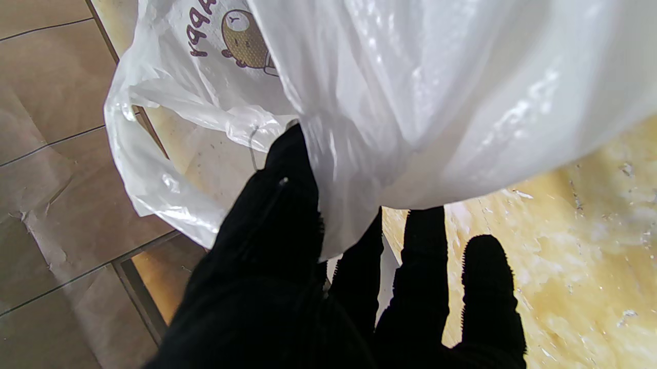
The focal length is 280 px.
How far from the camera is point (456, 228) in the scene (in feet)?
1.017

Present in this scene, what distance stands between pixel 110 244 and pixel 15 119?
271mm

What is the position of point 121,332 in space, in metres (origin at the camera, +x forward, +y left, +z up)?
(0.454, 0.335, -0.236)

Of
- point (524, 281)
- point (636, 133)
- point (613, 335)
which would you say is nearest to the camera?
point (636, 133)

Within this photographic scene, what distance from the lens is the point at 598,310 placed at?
19.0 cm

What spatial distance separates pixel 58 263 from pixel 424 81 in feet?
2.009

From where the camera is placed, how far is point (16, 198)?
1.477 feet

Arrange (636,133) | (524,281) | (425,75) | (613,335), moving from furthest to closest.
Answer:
(524,281), (613,335), (636,133), (425,75)

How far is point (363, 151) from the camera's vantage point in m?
0.090

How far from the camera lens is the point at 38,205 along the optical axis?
455 mm

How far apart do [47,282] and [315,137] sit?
0.591m

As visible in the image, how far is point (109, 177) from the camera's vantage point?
1.596 feet

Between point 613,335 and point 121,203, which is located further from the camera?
point 121,203

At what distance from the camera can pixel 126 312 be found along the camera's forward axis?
0.463 meters

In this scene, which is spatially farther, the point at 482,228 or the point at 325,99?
the point at 482,228

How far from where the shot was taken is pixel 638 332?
0.169 m

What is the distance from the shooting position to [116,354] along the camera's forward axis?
44.7 centimetres

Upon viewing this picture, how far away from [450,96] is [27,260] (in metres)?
0.642

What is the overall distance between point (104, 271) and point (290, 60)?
555mm

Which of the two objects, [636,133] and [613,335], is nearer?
[636,133]

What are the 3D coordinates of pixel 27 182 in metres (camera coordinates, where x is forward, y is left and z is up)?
(0.458, 0.496, 0.010)

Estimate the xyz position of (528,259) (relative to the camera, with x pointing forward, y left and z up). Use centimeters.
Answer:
(23.1, -16.9, -5.9)
